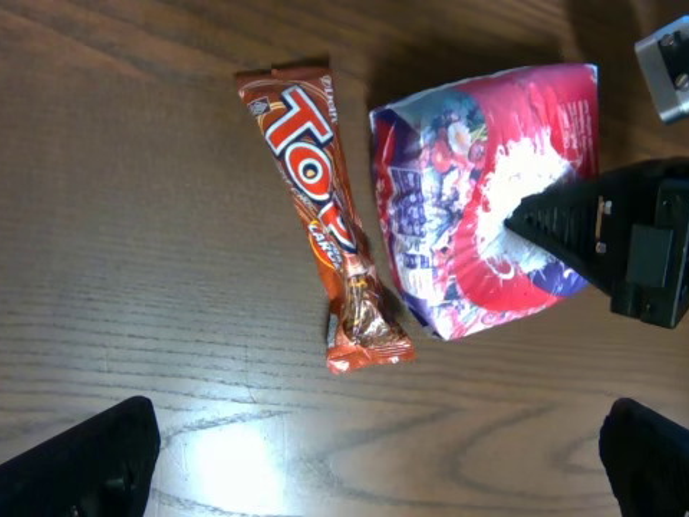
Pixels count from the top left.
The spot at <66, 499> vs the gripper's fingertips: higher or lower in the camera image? In the camera image, the spot at <66, 499> appears lower than the gripper's fingertips.
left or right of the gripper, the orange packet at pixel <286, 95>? Left, I think.
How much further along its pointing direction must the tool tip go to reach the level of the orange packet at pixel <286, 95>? Around 6.9 inches forward.
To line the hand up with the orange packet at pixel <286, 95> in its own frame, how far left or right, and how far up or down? Go 1.8 inches left and 1.7 inches up.
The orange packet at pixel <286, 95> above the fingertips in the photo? Yes.
